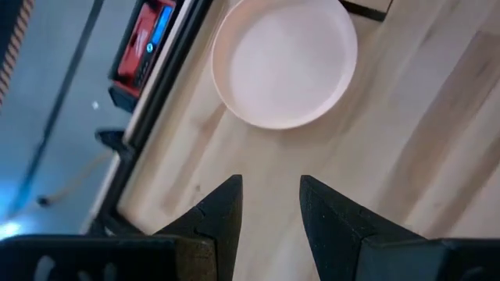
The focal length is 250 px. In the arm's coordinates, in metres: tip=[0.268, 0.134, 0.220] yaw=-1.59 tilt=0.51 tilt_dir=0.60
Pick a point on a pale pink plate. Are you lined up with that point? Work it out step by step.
Pale pink plate: pixel (285, 60)
Going straight down, the gripper lands at: (314, 167)
Error right in the image: about -0.035 m
Error up in the image: about 0.142 m
Image right, in the arm's axes = (cos(yaw), sin(yaw)) = (cos(-1.59), sin(-1.59)) = (-0.019, -1.000)
Image up, in the arm's axes = (-sin(yaw), cos(yaw)) = (1.000, -0.019)
Move = error right * image right + error up * image up = -0.035 * (-0.019, -1.000) + 0.142 * (1.000, -0.019) = (0.143, 0.032) m
Goal = tip + move = (0.268, 0.134) + (0.143, 0.032) = (0.411, 0.166) m
Distance to move = sqrt(0.143^2 + 0.032^2) = 0.147 m
Lined up (within 0.02 m)? 0.147 >= 0.02, so no
